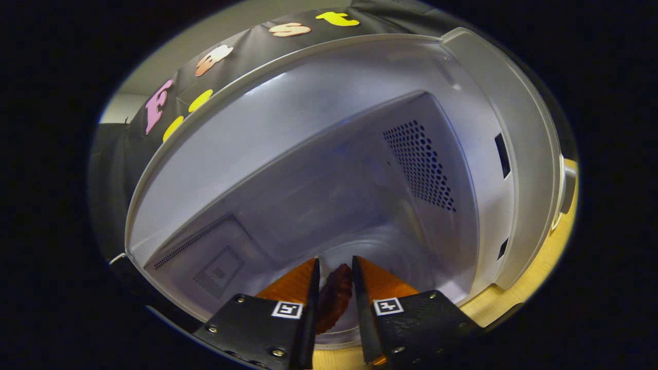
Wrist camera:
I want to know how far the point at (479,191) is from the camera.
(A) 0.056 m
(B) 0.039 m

A

